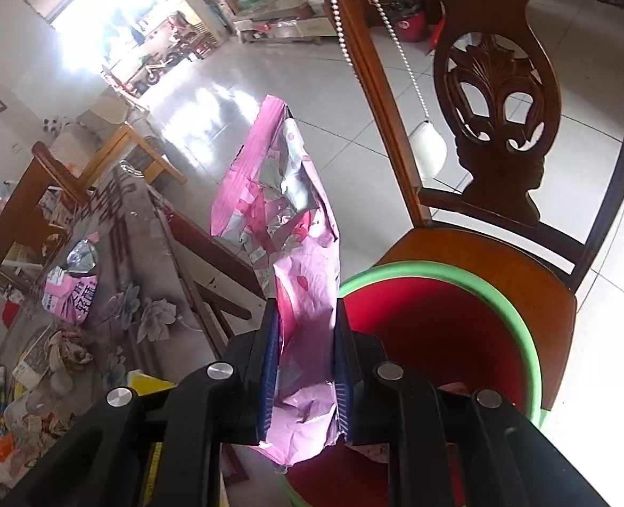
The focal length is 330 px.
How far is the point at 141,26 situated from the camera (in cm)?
344.9

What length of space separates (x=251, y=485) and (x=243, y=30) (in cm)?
396.7

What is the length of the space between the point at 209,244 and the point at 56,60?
343.9 centimetres

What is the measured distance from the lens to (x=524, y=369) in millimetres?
201

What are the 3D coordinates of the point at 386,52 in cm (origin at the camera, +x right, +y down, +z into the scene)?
(47.8, -123.9, 173.1)

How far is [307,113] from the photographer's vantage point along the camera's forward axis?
1.777 metres

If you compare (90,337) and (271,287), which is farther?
(90,337)

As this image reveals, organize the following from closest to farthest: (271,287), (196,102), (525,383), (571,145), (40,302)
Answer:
(271,287), (525,383), (40,302), (571,145), (196,102)

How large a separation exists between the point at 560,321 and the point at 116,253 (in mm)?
669

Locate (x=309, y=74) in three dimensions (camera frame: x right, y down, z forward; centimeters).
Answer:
(-1.4, -124.1, 203.8)

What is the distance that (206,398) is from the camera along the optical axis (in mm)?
66

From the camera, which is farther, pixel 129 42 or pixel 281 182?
pixel 129 42

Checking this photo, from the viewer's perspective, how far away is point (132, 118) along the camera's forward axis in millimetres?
2814

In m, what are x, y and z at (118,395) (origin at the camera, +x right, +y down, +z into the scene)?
(-0.045, 0.035, 0.062)

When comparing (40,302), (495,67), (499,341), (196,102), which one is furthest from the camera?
(196,102)

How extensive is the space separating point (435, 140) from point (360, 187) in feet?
2.472

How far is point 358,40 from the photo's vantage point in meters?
0.353

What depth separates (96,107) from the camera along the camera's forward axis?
8.200 feet

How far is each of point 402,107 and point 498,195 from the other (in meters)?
1.185

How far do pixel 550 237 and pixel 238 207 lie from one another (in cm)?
47.0

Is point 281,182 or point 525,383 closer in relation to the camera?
point 281,182

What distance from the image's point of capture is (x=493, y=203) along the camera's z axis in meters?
0.435

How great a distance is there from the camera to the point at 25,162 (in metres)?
1.757
